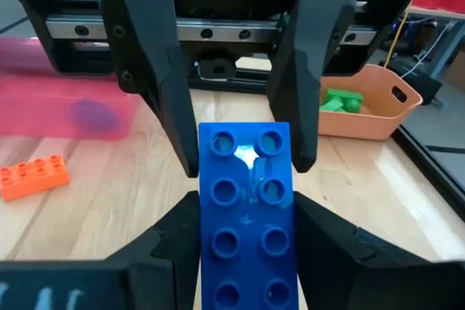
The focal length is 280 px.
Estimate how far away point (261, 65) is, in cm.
60.4
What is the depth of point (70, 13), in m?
0.135
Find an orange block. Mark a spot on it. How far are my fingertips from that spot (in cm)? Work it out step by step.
Where the fingertips would meet: pixel (243, 202), depth ≈ 10.9 cm
Orange block: pixel (31, 178), depth ≈ 29.3 cm
Ahead = object depth - fingertip depth = 29.3 - 10.9 = 18.4 cm
Right of the fingertips ≈ -20.4 cm
Down from the fingertips ≈ 0.6 cm
Distance = sqrt(ahead^2 + right^2 + down^2) = sqrt(18.4^2 + (-20.4)^2 + 0.6^2) = 27.5 cm
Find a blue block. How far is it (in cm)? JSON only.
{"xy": [247, 248], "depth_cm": 9.1}
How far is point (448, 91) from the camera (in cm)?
278.6
